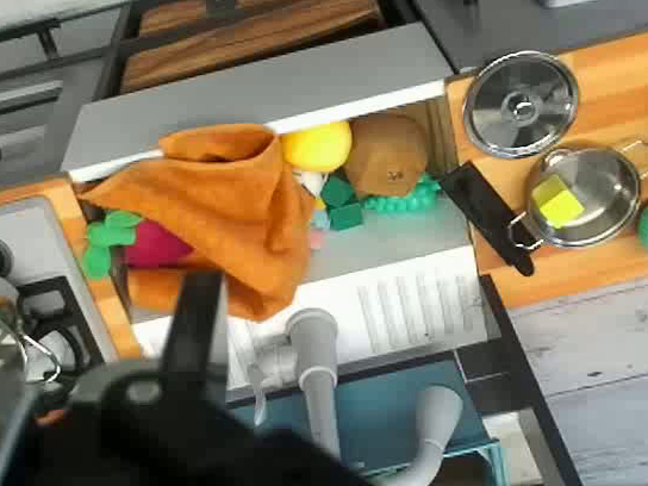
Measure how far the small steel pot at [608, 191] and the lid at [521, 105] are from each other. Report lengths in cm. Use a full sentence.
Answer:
A straight line from the small steel pot at [608, 191] to the lid at [521, 105] would be 12.8 cm long.
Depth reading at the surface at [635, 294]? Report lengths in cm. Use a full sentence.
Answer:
Seen from the camera, the surface at [635, 294] lies at a depth of 87.5 cm.
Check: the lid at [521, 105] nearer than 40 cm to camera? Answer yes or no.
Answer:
no
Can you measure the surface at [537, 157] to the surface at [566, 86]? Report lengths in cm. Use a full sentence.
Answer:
Taking depth into account, the surface at [537, 157] and the surface at [566, 86] are 7.1 cm apart.
